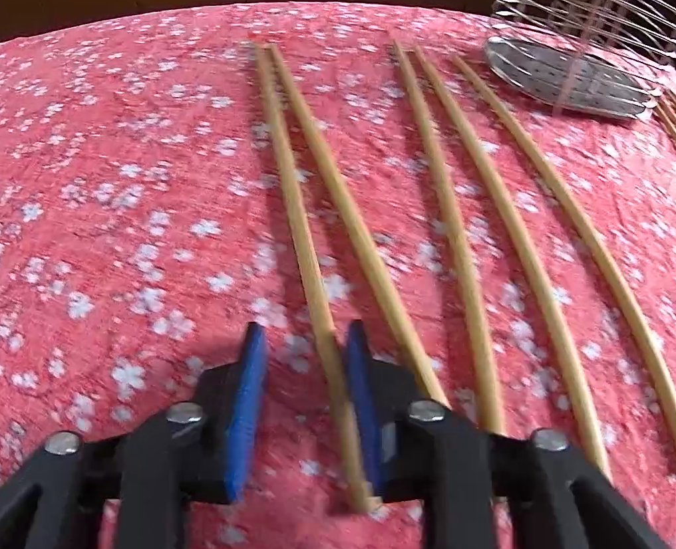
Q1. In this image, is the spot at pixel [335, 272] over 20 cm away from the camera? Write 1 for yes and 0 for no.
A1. 0

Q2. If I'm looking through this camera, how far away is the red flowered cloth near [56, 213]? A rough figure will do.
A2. 15 cm

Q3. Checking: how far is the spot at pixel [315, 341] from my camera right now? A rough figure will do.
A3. 13 cm

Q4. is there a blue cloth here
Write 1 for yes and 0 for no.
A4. 0

